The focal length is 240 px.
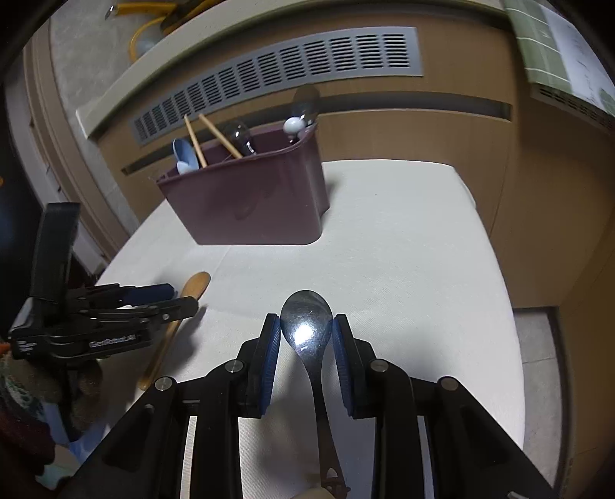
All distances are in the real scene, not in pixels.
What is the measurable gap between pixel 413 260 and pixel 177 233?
1.102ft

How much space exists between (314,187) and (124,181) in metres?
0.61

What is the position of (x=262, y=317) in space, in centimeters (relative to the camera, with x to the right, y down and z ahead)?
(-3.6, 4.8, 19.3)

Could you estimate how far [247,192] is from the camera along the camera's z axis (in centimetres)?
20.0

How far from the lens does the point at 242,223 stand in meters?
0.23

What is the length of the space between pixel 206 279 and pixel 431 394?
234 millimetres

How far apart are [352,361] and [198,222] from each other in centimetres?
23.2

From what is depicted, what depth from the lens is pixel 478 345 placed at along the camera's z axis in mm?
128

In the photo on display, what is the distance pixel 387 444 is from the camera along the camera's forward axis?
43mm

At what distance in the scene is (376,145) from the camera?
324mm

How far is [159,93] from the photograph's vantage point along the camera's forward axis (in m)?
0.31

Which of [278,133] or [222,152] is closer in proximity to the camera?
[278,133]

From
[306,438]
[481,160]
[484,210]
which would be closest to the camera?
[306,438]

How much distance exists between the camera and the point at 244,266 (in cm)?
24.5

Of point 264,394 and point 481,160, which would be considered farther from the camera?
point 481,160

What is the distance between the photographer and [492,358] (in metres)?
0.12

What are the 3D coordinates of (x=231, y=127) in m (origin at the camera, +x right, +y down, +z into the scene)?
(-0.083, -0.151, 0.228)
